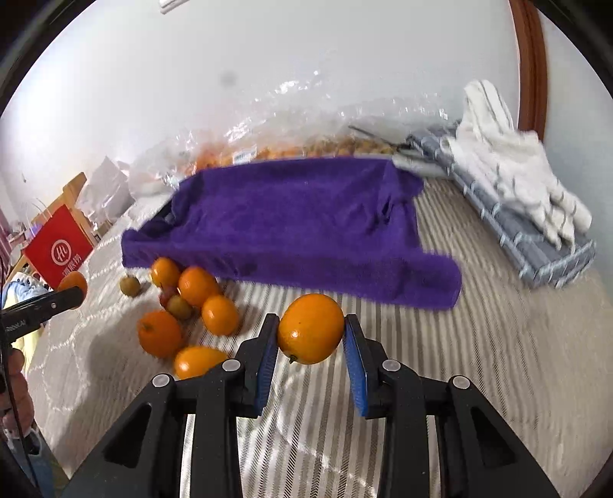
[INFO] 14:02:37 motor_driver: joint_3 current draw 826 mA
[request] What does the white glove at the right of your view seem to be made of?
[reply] It looks like it is made of knitted fabric.
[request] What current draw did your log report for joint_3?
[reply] 826 mA
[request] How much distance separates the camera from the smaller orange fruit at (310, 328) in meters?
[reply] 0.103 metres
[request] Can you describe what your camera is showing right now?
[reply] My gripper is holding a small orange fruit above a striped cloth surface, with more fruit, a folded purple cloth, plastic bags and other fabrics behind it, and part of another gripper held by a hand at the left.
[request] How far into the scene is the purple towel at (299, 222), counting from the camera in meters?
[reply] 0.267 metres
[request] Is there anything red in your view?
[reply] Yes, there is.
